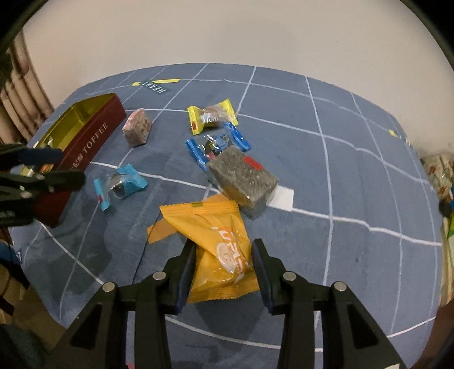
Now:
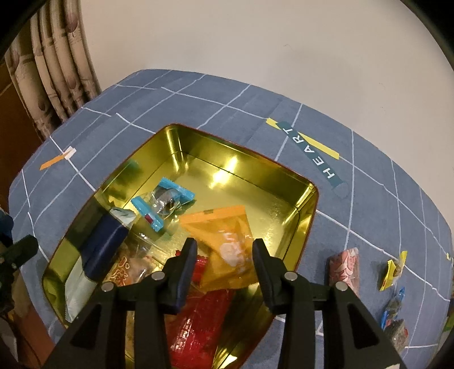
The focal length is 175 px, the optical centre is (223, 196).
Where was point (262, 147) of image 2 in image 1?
[122, 98]
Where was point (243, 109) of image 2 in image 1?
[123, 85]
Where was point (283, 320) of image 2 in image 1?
[100, 164]
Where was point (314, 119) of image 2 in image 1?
[171, 69]
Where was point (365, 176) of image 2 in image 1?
[202, 81]
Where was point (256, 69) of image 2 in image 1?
[137, 58]
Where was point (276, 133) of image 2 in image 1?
[135, 87]
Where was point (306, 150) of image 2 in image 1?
[151, 87]
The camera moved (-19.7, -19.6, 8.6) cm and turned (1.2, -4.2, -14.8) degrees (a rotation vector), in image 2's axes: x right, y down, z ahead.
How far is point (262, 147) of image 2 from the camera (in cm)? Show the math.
In image 1: (122, 98)
Lens distortion: too large to triangulate
Depth by eye ~ 23.2 cm
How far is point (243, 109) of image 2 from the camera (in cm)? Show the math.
In image 1: (123, 85)
Lens distortion: too large to triangulate
Depth by eye ~ 28.2 cm
